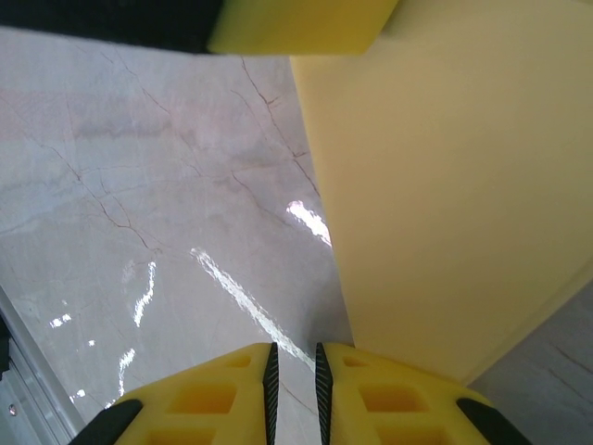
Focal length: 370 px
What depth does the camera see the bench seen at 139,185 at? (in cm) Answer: 12.8
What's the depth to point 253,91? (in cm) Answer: 8.9
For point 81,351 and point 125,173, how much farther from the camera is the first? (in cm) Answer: 6.3
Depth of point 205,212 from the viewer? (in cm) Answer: 11.0
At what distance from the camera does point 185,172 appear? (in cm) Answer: 11.1
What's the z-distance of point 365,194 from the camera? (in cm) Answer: 7.7
